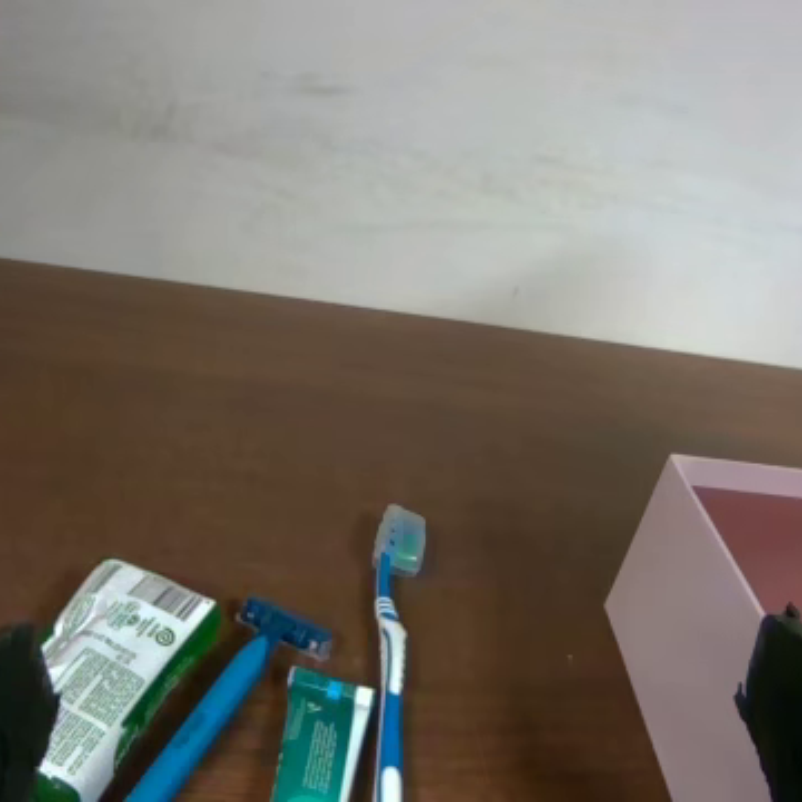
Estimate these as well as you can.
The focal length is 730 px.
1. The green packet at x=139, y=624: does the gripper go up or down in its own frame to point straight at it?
down
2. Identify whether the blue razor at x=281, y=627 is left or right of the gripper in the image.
left
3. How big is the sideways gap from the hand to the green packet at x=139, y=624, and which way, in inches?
3.8 inches to the left
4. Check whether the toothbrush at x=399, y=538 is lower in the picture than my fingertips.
no
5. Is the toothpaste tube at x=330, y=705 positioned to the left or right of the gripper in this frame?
left
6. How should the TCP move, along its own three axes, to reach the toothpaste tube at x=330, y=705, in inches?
1.1 inches to the left, 5.9 inches down, 4.8 inches forward
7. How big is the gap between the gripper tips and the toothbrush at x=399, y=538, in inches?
10.3 inches
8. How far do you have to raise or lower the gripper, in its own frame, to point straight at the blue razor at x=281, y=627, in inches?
5.6 inches down
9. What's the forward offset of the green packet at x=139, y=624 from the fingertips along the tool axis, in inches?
5.1 inches
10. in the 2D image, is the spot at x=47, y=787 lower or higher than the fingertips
lower
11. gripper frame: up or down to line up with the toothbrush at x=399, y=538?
down
